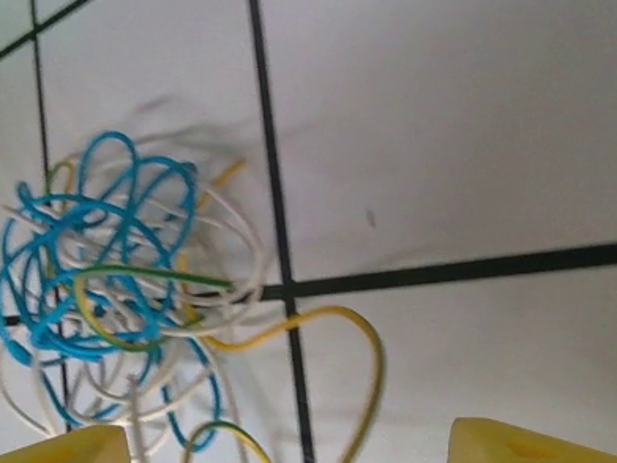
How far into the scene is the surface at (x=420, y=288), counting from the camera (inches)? 5.0in
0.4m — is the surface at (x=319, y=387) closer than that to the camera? Yes
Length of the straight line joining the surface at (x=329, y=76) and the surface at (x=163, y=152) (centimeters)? 5.8cm
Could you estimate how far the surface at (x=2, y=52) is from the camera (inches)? 9.0in
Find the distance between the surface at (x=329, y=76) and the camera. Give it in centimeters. 14.1cm
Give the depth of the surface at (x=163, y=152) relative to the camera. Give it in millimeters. 174mm
